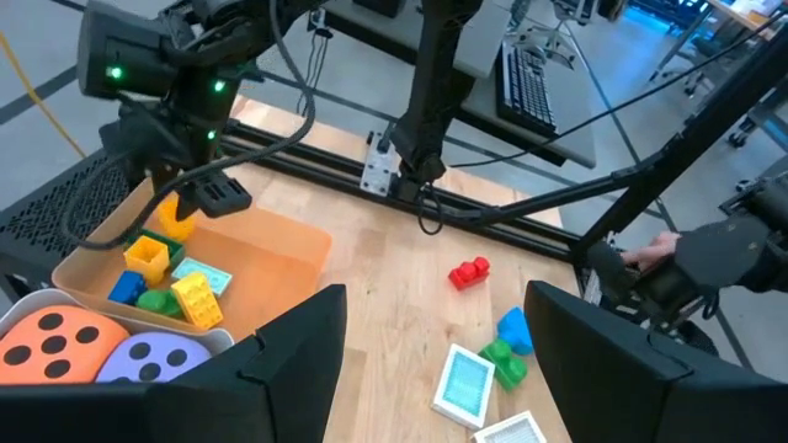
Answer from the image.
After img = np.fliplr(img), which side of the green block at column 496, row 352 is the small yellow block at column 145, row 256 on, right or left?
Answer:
Right
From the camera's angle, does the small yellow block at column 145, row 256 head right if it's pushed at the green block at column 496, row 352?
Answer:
Yes
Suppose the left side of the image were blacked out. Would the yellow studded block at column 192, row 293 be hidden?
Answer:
Yes
